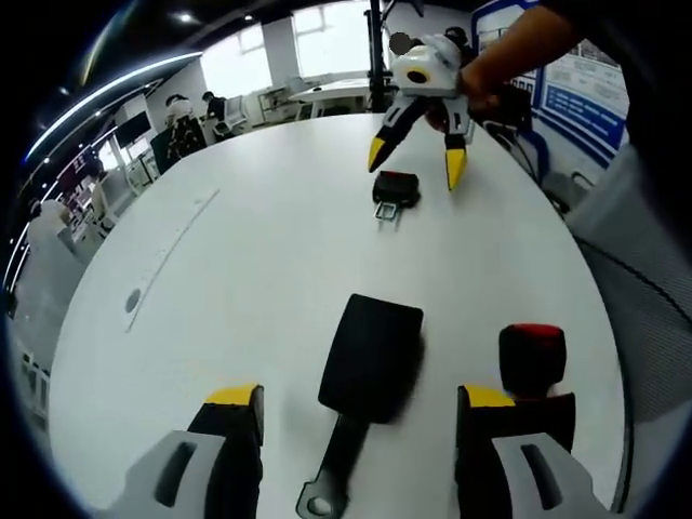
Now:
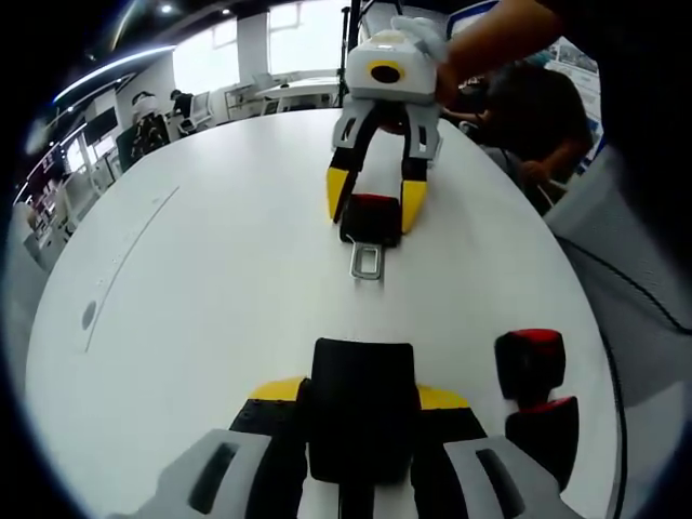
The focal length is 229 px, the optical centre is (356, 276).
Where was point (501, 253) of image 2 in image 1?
[517, 252]
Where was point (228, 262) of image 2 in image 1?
[269, 255]
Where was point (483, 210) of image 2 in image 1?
[504, 211]
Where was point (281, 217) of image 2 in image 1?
[316, 217]
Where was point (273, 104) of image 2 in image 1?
[307, 106]
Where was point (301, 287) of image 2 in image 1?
[331, 277]
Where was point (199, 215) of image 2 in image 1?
[242, 214]
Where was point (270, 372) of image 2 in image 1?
[300, 346]
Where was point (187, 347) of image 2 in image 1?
[229, 325]
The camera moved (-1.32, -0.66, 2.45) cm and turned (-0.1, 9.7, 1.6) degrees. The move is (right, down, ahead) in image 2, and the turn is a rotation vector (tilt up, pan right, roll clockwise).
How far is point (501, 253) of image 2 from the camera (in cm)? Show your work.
In image 1: (517, 252)
Lens distortion: too large to triangulate
Depth ≈ 19.3 cm
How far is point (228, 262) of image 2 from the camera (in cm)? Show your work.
In image 1: (269, 255)
Lens distortion: too large to triangulate
Depth ≈ 17.7 cm
